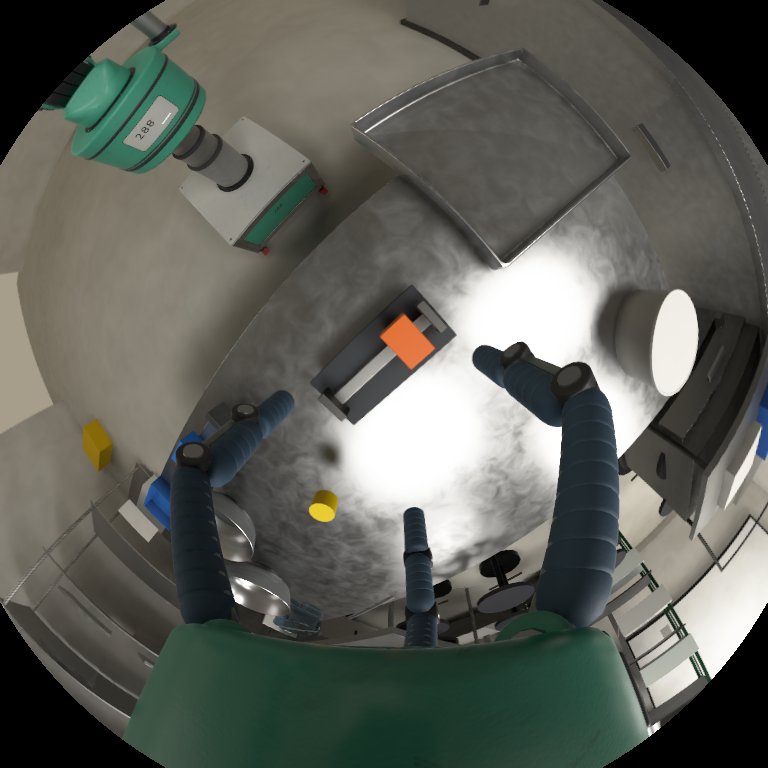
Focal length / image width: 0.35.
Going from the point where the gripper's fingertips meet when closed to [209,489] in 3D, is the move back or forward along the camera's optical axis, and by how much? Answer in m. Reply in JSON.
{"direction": "back", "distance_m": 0.091}

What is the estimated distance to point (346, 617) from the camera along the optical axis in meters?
2.138

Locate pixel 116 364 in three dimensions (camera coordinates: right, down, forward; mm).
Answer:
(-2219, -162, 1405)

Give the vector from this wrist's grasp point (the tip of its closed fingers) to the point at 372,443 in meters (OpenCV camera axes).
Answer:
(-0.032, 0.105, 0.433)

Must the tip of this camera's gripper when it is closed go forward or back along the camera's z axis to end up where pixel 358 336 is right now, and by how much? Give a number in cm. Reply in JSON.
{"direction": "forward", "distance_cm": 29.6}

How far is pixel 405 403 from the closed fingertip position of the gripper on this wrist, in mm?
403

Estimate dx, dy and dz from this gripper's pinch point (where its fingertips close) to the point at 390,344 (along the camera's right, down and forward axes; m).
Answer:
(0.004, -0.090, 0.229)

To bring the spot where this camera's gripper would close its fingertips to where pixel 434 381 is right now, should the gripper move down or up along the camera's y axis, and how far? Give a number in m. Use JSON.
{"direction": "up", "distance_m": 0.036}

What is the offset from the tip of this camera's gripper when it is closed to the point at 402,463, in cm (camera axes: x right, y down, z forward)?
(3.8, 15.8, 44.7)

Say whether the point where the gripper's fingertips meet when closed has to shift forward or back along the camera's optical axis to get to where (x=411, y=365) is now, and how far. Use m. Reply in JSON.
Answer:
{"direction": "forward", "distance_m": 0.237}

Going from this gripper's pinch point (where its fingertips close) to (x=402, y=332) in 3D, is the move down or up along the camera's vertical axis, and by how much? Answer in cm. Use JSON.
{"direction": "up", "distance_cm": 10.7}

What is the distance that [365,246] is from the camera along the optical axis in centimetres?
47.0

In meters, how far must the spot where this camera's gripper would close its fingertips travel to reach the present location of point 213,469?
0.108

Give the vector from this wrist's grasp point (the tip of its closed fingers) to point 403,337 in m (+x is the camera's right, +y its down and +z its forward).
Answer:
(0.023, -0.100, 0.225)

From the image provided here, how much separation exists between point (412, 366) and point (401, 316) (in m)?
0.077

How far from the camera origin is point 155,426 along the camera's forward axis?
1.548 m

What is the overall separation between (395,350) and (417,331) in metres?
0.043

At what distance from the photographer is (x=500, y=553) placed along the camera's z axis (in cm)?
175.3

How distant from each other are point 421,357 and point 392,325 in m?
0.065

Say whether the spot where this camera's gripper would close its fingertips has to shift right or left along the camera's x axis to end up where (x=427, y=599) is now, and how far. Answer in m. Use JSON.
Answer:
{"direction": "right", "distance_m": 0.018}
